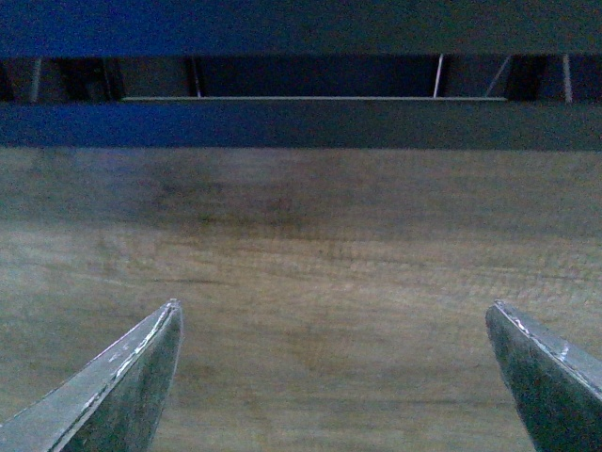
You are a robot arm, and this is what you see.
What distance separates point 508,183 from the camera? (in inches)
8.4 in
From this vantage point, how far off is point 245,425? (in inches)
13.1 in
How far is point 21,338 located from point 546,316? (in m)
0.390 m
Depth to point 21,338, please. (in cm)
29.1 cm
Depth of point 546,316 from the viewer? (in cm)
25.5 cm
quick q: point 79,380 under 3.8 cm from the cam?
nope
